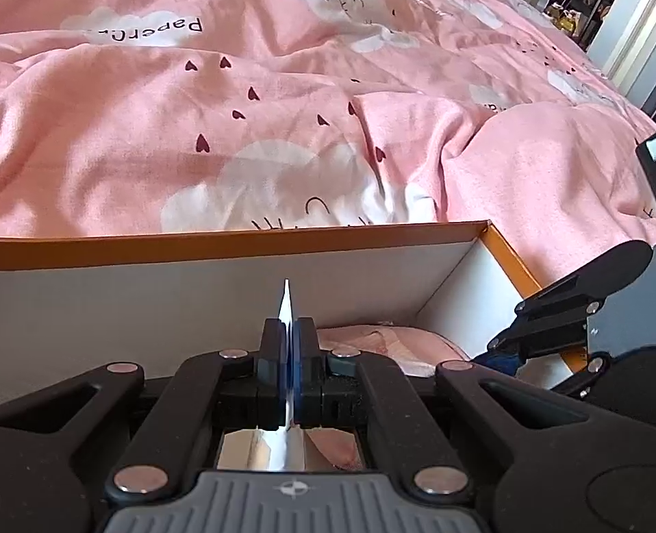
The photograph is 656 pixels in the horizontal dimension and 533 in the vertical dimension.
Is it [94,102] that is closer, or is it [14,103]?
[14,103]

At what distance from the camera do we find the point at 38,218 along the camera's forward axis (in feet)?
0.927

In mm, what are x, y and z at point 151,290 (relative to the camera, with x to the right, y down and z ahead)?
(-77, 12, 217)

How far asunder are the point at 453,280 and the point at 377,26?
549mm

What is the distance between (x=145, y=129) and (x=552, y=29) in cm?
128.9

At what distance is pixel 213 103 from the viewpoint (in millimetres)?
381

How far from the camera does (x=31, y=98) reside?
294 mm

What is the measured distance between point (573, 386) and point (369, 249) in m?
0.128

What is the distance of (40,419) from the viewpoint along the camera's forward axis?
76 millimetres

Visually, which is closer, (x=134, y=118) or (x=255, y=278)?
(x=255, y=278)

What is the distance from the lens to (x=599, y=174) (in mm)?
435

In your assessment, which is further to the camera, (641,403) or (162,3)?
(162,3)

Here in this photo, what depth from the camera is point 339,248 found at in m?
0.258

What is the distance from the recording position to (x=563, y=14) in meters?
3.614

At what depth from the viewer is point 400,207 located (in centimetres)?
44.2

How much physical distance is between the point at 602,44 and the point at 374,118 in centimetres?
336.6

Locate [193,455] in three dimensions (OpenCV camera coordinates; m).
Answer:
(-0.019, 0.028, 0.068)
